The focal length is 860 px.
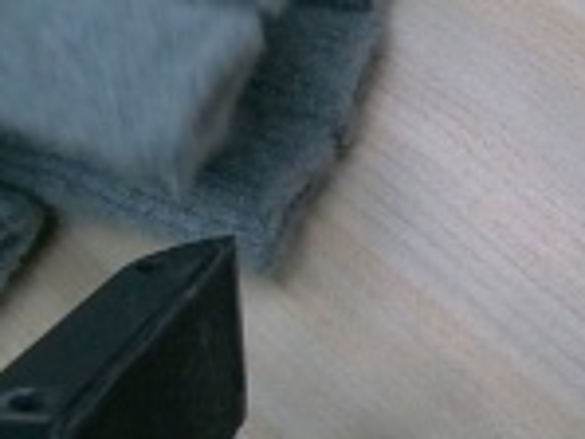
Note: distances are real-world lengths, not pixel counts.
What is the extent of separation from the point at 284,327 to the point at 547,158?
0.157ft

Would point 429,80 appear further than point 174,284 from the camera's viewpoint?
Yes

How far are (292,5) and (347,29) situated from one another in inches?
0.44

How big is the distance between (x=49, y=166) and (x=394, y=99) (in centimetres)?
5.3

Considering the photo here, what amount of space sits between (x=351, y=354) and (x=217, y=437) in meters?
0.039

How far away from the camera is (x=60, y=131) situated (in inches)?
3.92

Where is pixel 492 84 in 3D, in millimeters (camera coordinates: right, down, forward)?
(33, -23, 138)

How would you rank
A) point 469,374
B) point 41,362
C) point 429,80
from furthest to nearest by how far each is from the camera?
1. point 429,80
2. point 469,374
3. point 41,362

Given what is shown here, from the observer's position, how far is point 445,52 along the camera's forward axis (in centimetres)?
14.3

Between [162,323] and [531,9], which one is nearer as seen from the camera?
[162,323]

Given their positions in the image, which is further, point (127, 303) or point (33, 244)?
point (33, 244)

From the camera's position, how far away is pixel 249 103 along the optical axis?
14.2 cm

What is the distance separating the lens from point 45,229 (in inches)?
5.58

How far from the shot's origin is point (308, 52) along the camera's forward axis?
0.145 meters

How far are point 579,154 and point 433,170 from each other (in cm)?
2.3

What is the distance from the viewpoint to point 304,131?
0.137 metres

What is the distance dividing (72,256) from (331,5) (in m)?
0.059

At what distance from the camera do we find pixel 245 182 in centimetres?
13.2

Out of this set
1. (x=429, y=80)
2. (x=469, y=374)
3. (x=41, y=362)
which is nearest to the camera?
(x=41, y=362)

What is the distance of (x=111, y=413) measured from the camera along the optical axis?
0.069 m

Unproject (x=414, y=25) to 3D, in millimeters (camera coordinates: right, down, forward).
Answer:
(21, -34, 147)

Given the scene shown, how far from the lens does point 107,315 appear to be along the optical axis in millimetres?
78

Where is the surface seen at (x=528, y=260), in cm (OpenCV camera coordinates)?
(3.5, 0.6, 12.3)
